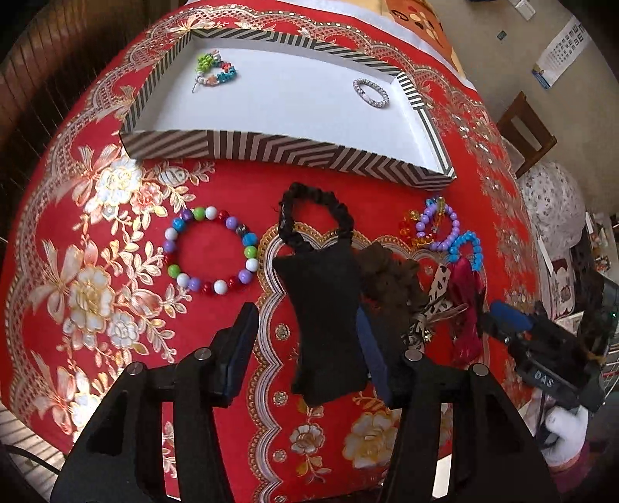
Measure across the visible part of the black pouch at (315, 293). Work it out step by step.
Real size ~ 4.7 cm
Edge pixels: (289, 296), (359, 288)
Size in pixels = sqrt((359 - 289)**2 + (296 - 288)**2) = 70 px
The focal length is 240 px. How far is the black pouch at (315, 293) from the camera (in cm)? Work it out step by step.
Distance from the camera = focal length * real size / size in pixels = 240 * 4.7 / 70 = 16.1 cm
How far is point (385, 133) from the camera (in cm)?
25.7
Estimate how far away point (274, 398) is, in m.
0.148
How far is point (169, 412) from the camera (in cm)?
12.2
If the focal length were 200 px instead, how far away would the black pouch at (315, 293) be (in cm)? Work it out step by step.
Distance from the camera = focal length * real size / size in pixels = 200 * 4.7 / 70 = 13.4 cm
